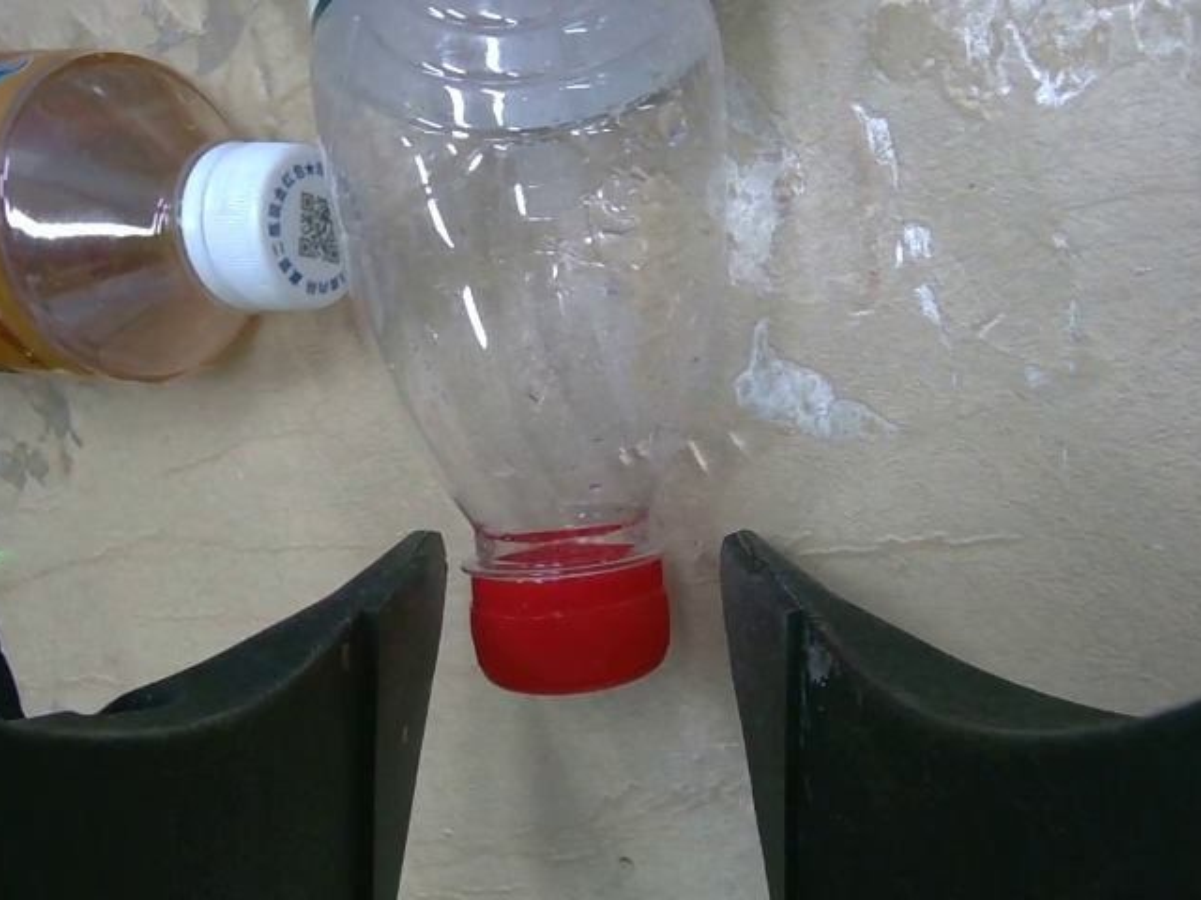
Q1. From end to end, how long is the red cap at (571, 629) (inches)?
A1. About 1.2 inches.

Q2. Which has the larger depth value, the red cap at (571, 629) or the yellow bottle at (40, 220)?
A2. The yellow bottle.

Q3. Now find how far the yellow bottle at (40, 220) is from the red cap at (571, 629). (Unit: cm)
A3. About 11.7 centimeters.

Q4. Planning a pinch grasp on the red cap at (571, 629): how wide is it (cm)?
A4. About 1.8 centimeters.

